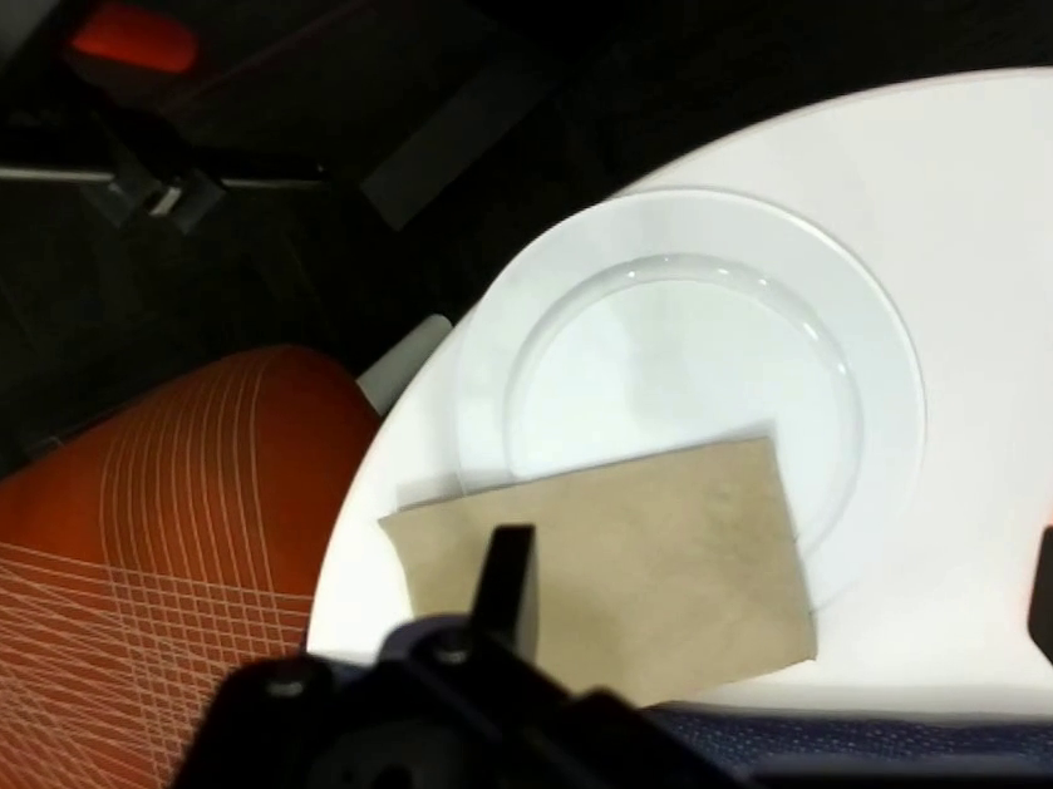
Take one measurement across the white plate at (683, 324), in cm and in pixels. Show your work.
Real size ≈ 17.5 cm
Edge pixels: (481, 302), (921, 448)
Apparent size = √((921 - 481)² + (448 - 302)²) = 464 px
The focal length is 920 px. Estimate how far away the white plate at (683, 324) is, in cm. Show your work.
Distance = focal length × real size / apparent size = 920 × 17.5 / 464 = 34.7 cm
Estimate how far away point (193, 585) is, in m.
0.732
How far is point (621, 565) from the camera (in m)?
0.370
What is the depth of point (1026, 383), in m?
0.334
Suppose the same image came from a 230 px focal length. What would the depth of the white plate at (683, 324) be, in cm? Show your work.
Distance = focal length × real size / apparent size = 230 × 17.5 / 464 = 8.7 cm
